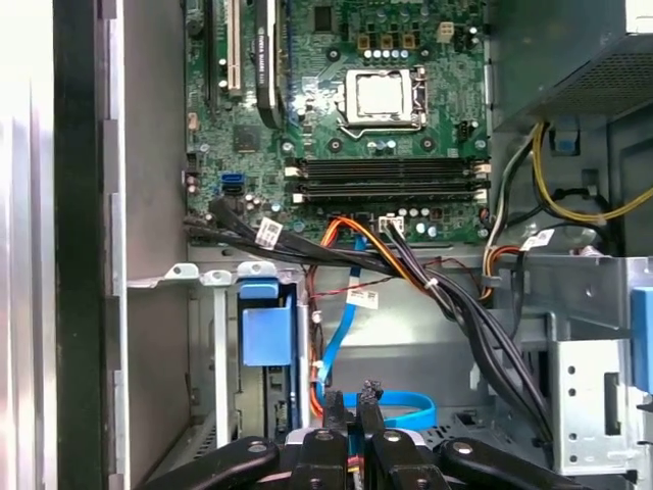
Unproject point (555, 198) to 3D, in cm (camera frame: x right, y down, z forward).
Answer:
(19.4, -4.4, 33.7)

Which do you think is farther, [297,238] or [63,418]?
[297,238]

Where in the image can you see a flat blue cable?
(415, 420)

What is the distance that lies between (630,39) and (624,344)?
145 millimetres

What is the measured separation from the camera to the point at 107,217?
171mm

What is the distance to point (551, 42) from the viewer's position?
0.25 metres

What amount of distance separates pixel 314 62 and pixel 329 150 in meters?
0.07

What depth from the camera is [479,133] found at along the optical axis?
0.33 metres

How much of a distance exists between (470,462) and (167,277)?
0.14m

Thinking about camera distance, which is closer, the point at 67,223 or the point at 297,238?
the point at 67,223

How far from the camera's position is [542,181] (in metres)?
0.30

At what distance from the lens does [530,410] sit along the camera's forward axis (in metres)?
0.21

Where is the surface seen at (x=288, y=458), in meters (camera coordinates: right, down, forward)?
(-0.010, 0.056, 0.109)

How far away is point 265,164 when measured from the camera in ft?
1.06

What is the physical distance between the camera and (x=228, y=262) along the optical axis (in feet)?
1.09

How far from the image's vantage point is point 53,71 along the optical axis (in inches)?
6.60

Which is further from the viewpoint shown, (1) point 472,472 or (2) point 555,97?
(2) point 555,97

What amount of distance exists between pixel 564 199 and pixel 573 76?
133 mm
